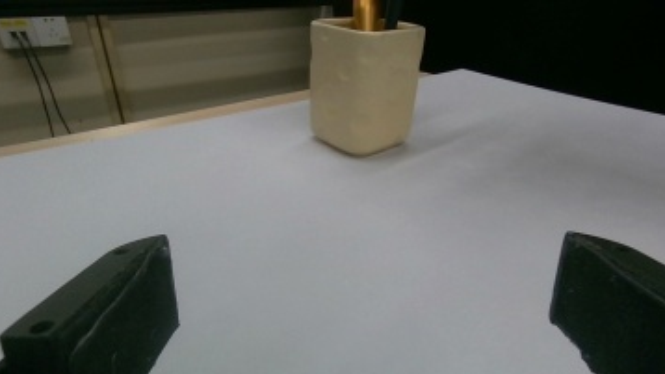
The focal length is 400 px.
- For a time-of-flight sensor at the lens, would the cup at column 365, row 62 or the wall socket at column 45, row 30 return its echo earlier? Answer the wall socket at column 45, row 30 or the cup at column 365, row 62.
- the cup
- A sideways reach starts at the wall socket at column 45, row 30 and ends at the cup at column 365, row 62. Which image direction is that, right or left?
- right
- Suppose I rotate this shot 90° counterclockwise to make it portrait. Will the wall socket at column 45, row 30 sit lower or higher in the frame than the cup at column 365, row 62?
- lower
- Were the two exactly the same model, which would appear bigger in this gripper's view, the cup at column 365, row 62 or the wall socket at column 45, row 30?
- the cup
